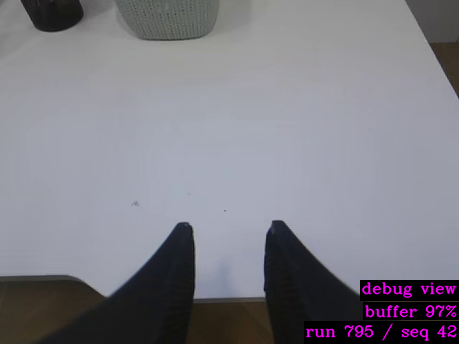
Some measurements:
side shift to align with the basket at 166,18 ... Left: 7.6 cm
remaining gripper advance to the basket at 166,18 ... 42.3 cm
